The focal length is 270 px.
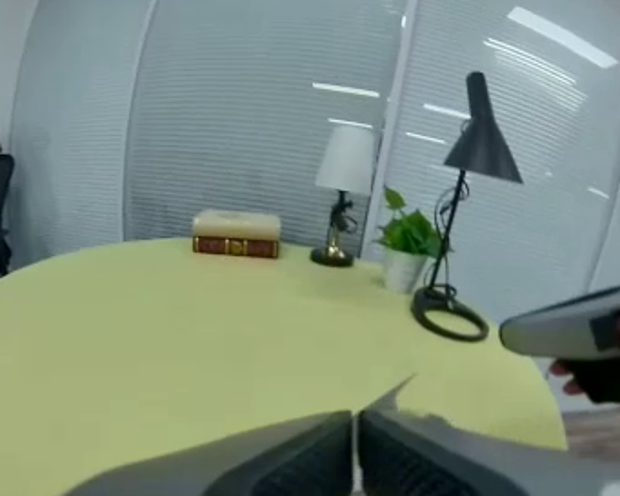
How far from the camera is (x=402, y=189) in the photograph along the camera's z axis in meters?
0.96

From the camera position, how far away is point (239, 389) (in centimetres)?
25.2

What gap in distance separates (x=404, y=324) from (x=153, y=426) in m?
0.39

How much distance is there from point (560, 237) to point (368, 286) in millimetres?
950

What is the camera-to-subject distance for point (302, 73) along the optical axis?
0.94m

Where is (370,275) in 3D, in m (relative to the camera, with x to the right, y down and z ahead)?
(0.159, 0.072, 0.710)

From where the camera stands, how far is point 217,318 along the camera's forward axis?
387 mm

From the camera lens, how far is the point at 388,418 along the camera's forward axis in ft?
0.29

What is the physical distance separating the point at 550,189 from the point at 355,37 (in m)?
0.96

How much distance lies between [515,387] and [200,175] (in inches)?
45.86

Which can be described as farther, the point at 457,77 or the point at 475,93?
the point at 457,77

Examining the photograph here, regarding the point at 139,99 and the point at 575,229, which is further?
the point at 139,99

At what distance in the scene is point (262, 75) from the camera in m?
0.96

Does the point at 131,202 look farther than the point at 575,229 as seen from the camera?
Yes

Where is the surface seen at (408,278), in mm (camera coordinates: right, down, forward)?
(219, 68, 582)

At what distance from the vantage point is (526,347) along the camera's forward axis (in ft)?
0.44

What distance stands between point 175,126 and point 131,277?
803 millimetres

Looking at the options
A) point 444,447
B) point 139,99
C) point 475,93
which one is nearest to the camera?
point 444,447

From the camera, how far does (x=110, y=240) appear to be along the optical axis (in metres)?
1.20

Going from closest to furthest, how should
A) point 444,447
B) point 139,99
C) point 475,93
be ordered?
point 444,447 < point 475,93 < point 139,99

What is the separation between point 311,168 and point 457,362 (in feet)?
2.74

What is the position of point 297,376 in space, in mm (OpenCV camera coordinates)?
(-16, 141, 281)

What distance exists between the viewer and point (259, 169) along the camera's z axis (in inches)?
40.55
